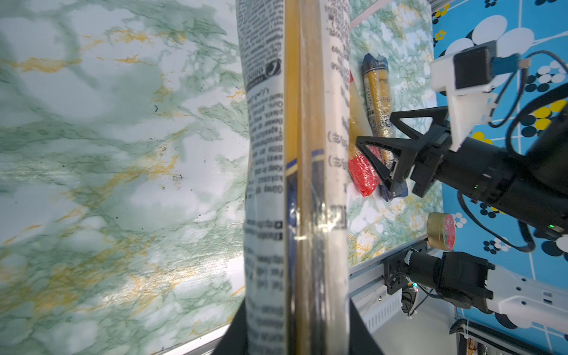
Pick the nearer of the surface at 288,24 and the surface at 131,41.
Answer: surface at 288,24
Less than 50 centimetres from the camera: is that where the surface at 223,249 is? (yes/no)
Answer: yes
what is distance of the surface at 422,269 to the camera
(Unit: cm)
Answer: 42.5
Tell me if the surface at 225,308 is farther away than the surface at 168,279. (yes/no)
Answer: yes
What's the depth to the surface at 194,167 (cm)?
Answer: 21.8
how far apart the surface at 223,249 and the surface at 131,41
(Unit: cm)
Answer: 22.1
